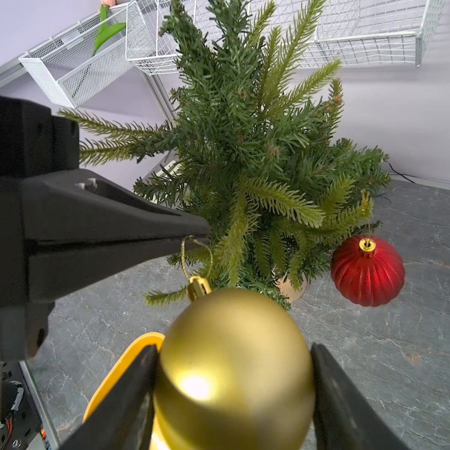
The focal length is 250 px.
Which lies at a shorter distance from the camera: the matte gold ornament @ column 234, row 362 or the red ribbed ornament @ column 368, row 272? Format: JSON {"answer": "matte gold ornament"}
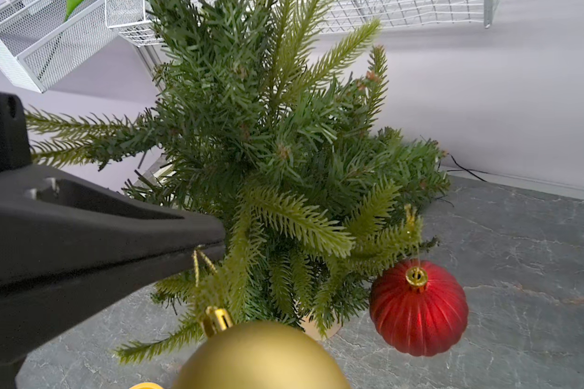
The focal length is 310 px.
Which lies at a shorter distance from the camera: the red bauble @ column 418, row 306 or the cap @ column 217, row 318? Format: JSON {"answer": "cap"}
